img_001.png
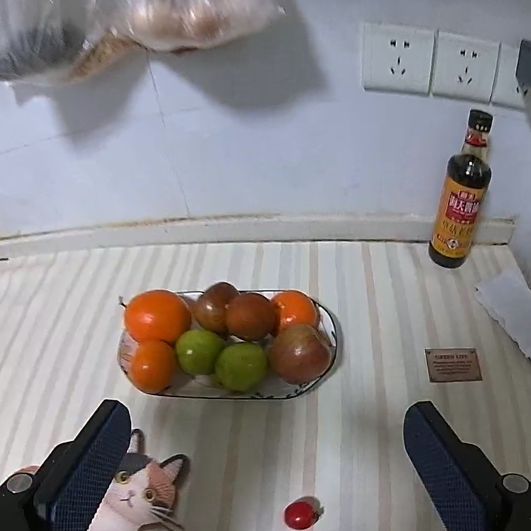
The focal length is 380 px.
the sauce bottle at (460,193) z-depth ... 43.3 centimeters
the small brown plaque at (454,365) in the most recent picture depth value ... 43.1 centimeters
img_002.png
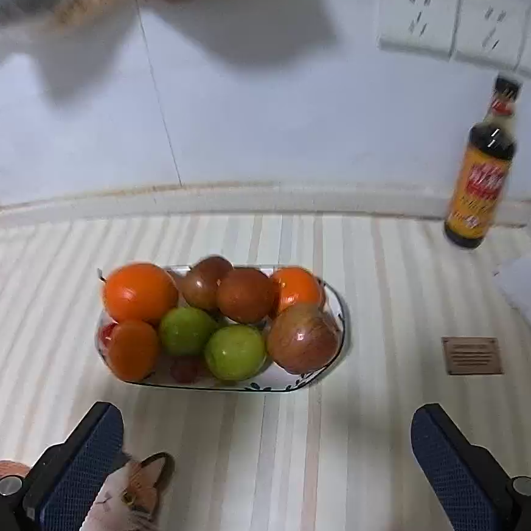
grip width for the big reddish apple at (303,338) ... 6.8 centimeters
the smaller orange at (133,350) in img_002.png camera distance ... 33.9 centimeters
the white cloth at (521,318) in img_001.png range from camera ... 44.1 centimeters
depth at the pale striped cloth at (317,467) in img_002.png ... 32.5 centimeters
